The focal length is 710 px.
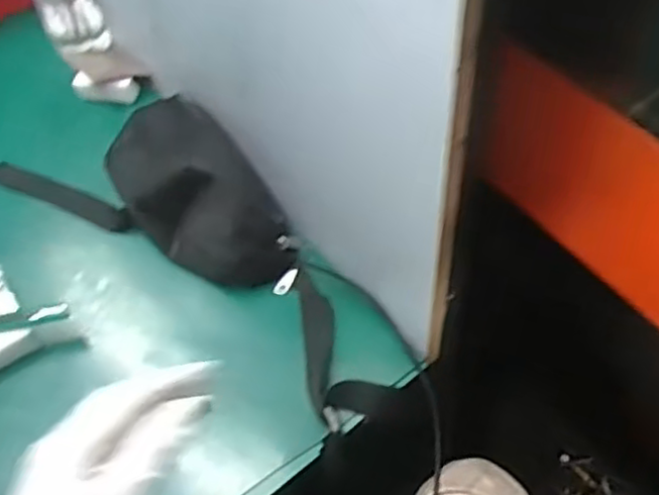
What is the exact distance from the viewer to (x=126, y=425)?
0.416 m

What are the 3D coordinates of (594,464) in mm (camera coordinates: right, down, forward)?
(460, 375, 1192)

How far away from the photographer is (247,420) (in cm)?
67.0

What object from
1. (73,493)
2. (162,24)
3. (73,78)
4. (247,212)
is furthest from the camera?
(73,78)

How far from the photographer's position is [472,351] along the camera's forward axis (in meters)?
1.291

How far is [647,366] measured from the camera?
1189mm

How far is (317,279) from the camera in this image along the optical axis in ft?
2.449

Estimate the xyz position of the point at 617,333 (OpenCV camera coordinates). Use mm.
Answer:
(506, 152, 1212)

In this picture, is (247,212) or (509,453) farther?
(509,453)

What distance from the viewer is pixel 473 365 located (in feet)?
4.239

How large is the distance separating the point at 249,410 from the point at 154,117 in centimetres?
36.5

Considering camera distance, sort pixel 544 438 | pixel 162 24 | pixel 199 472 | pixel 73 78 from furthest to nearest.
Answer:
pixel 544 438 > pixel 73 78 > pixel 162 24 > pixel 199 472

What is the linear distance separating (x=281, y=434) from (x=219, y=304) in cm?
16.8

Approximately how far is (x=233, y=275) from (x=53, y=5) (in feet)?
1.638

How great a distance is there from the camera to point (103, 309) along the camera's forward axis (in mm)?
771

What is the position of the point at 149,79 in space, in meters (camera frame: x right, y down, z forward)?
(-0.245, -0.230, 0.989)

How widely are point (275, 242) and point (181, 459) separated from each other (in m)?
0.238

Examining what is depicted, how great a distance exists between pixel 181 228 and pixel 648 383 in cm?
85.8

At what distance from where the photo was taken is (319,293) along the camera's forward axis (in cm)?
73.7

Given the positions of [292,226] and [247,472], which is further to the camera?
[292,226]

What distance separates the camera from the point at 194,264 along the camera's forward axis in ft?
2.558

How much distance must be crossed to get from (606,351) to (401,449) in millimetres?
409

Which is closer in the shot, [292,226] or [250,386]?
[250,386]
